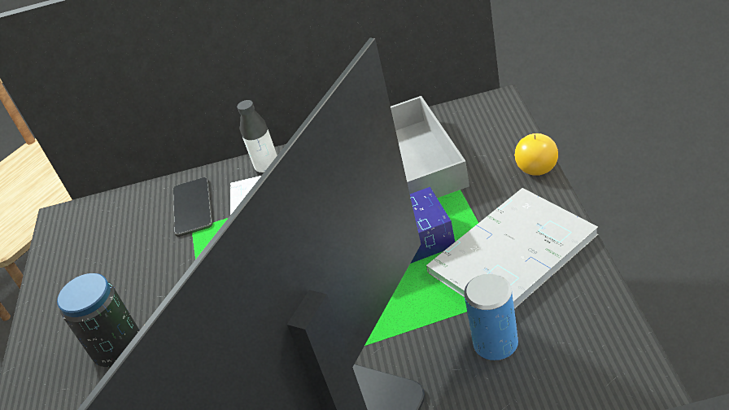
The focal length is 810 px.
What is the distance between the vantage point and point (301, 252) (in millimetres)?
947

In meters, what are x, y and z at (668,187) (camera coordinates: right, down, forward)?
(0.943, -0.054, 2.524)

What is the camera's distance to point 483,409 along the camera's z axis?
1.13 m

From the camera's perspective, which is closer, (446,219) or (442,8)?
(446,219)

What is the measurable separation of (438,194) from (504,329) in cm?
38.5

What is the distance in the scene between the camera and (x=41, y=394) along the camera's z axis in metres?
1.31

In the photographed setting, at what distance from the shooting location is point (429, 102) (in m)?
1.91

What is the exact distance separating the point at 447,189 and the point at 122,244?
2.060 ft

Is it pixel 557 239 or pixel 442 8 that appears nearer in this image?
pixel 557 239

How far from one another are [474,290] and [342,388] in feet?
0.76

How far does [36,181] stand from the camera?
2.43m

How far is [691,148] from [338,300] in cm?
194.7

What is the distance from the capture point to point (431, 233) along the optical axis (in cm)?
133.4

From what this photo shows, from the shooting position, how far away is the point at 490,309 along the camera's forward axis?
1.10m

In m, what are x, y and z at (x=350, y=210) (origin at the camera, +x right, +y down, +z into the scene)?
(-0.018, 0.007, 1.040)

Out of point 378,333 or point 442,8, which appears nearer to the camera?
point 378,333

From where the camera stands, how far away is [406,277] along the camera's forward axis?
4.399 ft

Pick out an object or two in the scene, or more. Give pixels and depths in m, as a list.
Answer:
- can [491, 316]: 1.115 m
- bottle [256, 137]: 1.553 m
- phone [192, 207]: 1.582 m
- book [515, 246]: 1.319 m
